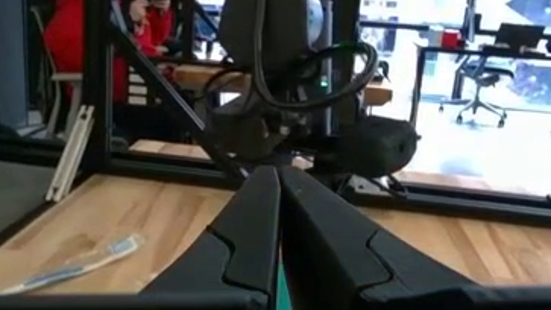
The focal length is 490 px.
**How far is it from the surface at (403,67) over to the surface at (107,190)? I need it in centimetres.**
roughly 376.2 cm

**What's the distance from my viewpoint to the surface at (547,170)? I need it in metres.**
roughly 3.375 m

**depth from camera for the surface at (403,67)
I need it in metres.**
roughly 4.137 m

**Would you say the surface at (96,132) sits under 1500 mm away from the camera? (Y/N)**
Y

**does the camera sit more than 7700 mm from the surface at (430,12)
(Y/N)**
N

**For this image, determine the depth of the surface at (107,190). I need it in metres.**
roughly 0.692 m

